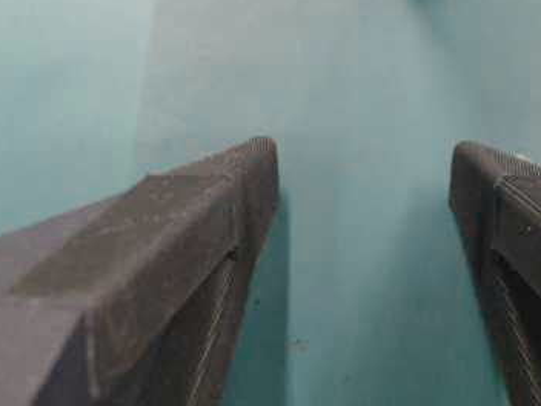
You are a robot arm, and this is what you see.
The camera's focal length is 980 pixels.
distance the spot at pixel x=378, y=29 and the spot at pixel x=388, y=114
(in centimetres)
1.6 cm

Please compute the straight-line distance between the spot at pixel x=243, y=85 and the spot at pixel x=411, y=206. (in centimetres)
3.5 cm

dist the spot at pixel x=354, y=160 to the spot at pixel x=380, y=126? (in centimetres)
0.7 cm

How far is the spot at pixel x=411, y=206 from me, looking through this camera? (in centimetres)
15.5 cm

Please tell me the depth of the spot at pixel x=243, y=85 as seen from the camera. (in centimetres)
16.3 cm

